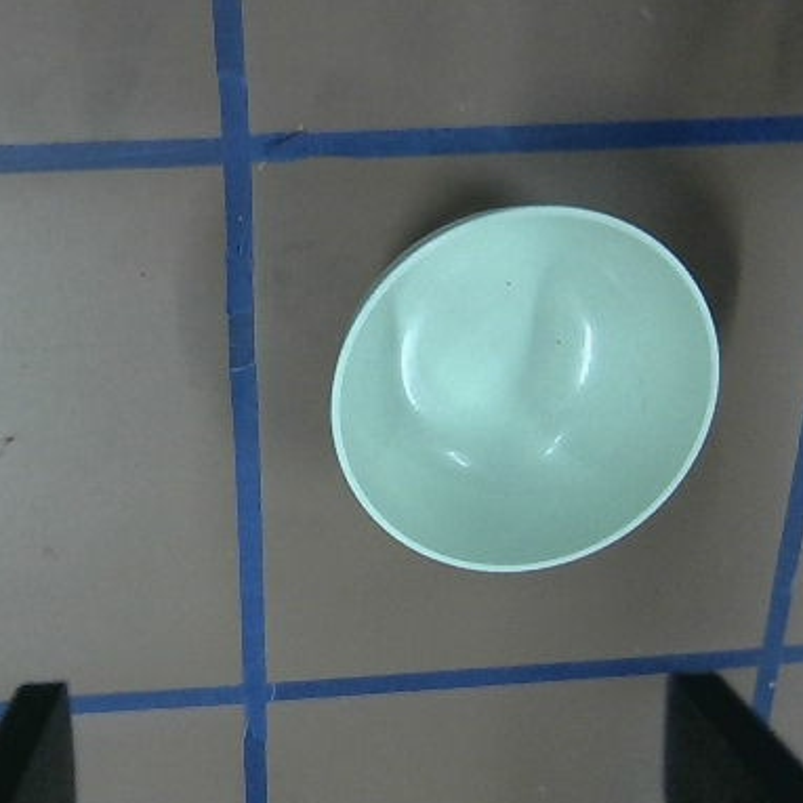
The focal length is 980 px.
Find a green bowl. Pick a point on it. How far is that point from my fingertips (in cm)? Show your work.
Where the fingertips would meet: pixel (362, 698), depth ≈ 16.0 cm
Green bowl: pixel (526, 383), depth ≈ 38.8 cm
Ahead = object depth − fingertip depth = 38.8 − 16.0 = 22.8 cm
Right of the fingertips ≈ 8.2 cm
Down from the fingertips ≈ -4.3 cm
Total distance = √(ahead² + right² + down²) = √(22.8² + 8.2² + (-4.3)²) = 24.6 cm
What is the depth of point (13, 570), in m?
0.406
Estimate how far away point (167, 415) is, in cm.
38.7
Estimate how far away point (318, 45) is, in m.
0.343
